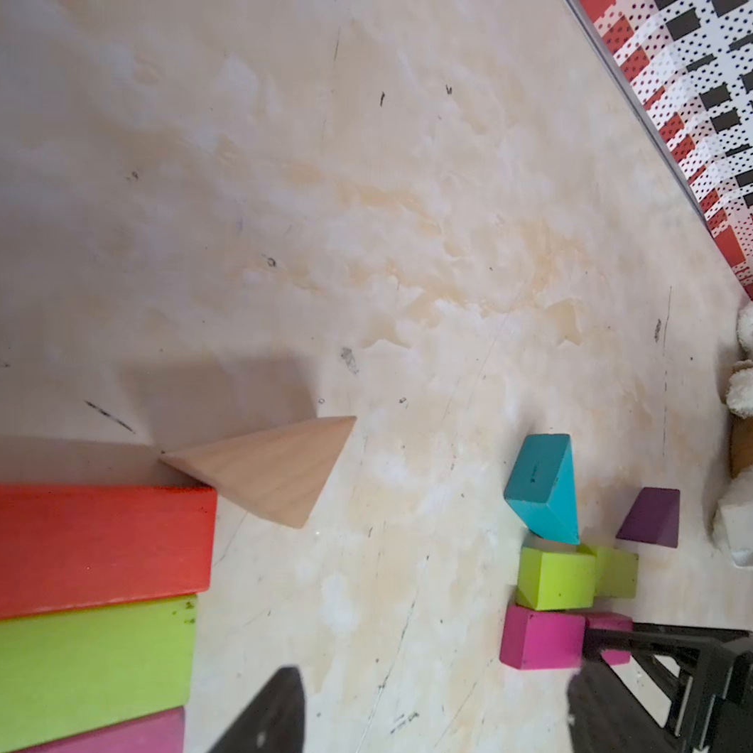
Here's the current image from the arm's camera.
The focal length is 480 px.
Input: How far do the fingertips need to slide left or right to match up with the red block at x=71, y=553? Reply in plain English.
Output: To line the gripper up with the red block at x=71, y=553, it needs to move 9.3 centimetres left.
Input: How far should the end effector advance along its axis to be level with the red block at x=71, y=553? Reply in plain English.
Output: Ignoring sideways offset, the red block at x=71, y=553 is ahead of the fingertips along the gripper's pointing direction by 3.3 centimetres.
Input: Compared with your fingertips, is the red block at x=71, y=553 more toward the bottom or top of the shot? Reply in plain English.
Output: The red block at x=71, y=553 is nearer the top of the shot than the fingertips.
